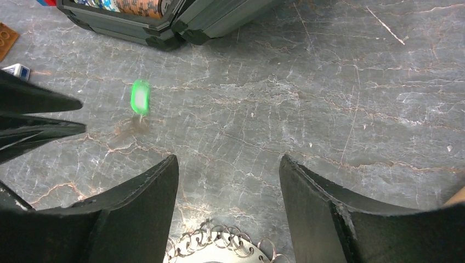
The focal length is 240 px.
Question: Please report the left/right offset of the green-tagged key from the gripper. I need it in millimetres.
Answer: 121 mm left

Question: Please tell me the depth of the green-tagged key as seen from the camera. I need it in millimetres.
Answer: 310 mm

